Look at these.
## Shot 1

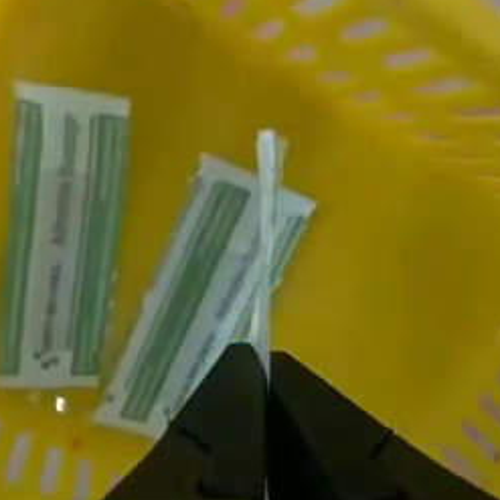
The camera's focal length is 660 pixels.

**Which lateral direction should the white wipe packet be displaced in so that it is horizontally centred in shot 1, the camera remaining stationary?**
Right

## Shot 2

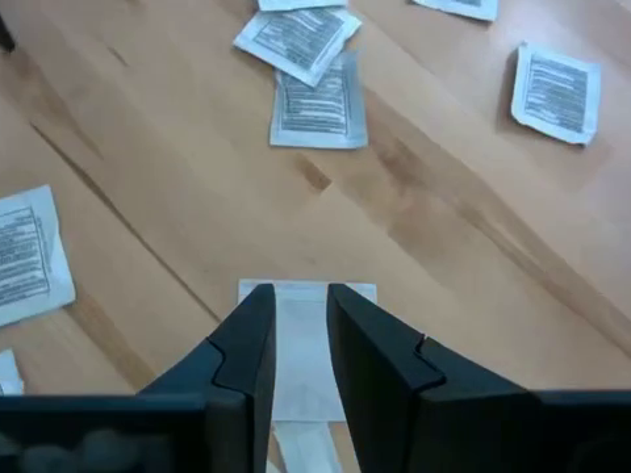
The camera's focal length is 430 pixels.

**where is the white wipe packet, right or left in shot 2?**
Right

